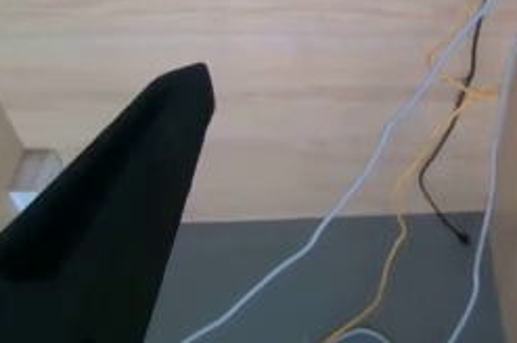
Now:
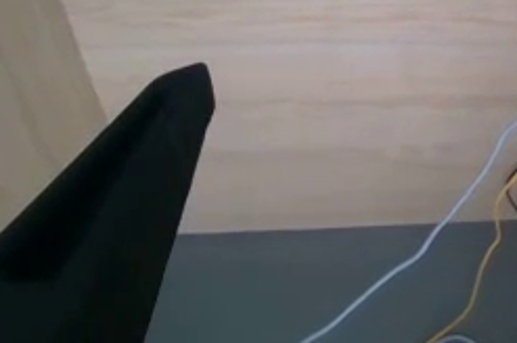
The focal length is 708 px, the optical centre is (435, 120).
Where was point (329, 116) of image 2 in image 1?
[230, 106]
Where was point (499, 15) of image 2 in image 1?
[388, 5]
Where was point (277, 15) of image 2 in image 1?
[161, 5]
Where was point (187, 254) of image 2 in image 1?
hidden
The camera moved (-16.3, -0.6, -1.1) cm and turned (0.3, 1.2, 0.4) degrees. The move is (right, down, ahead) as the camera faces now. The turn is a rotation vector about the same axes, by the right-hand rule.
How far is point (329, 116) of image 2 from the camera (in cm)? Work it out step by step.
In image 1: (230, 106)
Lens distortion: small
Corrected for the turn = (230, 106) rotated by (-0.3, -1.2, -0.4) degrees = (214, 111)
Disparity in x = 214 - 329 = -115 px
Pixels from centre = 214 - 435 = -221 px
Depth = (focal length × move right - pixels from centre × move ahead) / disparity = (708 × (-16.3) - (-221) × (-1.1)) / (-115) = (-11540.4 - 243.1) / (-115) = -11783.5 / (-115) = 102.5 cm
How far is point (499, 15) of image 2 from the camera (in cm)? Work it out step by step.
In image 1: (388, 5)
Lens distortion: small
Corrected for the turn = (388, 5) rotated by (-0.3, -1.2, -0.4) degrees = (372, 9)
Disparity in x = 372 - 499 = -127 px
Pixels from centre = 372 - 435 = -63 px
Depth = (focal length × move right - pixels from centre × move ahead) / disparity = (708 × (-16.3) - (-63) × (-1.1)) / (-127) = (-11540.4 - 69.3) / (-127) = -11609.7 / (-127) = 91.4 cm
